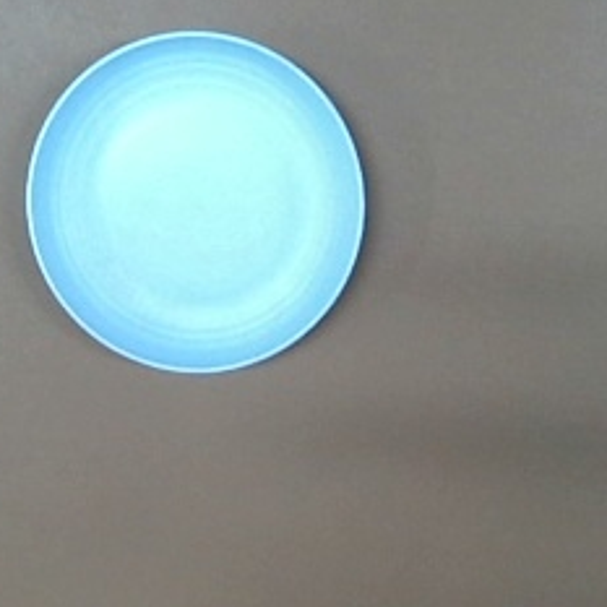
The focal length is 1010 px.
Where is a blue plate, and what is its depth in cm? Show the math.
Position in the image: (196, 175)
Edges: (195, 32), (195, 371)
Span in pixels = 371 - 32 = 339 px
Physical span ≈ 20.0 cm
Depth = focal length * physical span / span in pixels = 1010 * 20.0 / 339 = 59.6 cm
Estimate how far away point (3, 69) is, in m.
0.605
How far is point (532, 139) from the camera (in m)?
0.605
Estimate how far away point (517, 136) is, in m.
0.605
